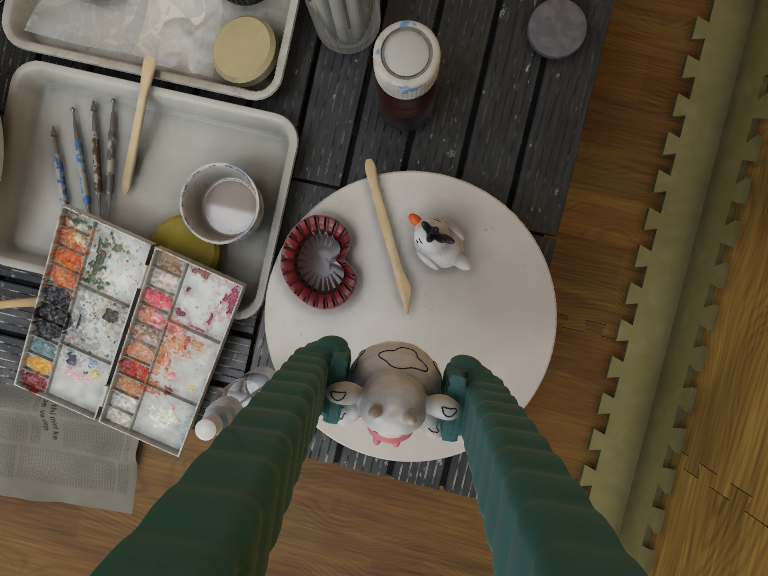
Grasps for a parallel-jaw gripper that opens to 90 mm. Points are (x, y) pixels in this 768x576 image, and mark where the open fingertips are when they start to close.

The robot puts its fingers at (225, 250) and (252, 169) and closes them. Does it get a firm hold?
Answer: Yes

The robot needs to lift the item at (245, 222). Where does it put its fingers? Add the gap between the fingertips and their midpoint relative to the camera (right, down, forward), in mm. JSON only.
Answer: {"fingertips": [[220, 250], [250, 168]], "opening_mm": 90, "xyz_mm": [-153, -81, 491]}

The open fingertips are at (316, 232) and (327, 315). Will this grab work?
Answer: No

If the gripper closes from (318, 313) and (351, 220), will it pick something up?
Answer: Yes

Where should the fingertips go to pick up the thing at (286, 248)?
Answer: [[271, 271], [364, 255]]

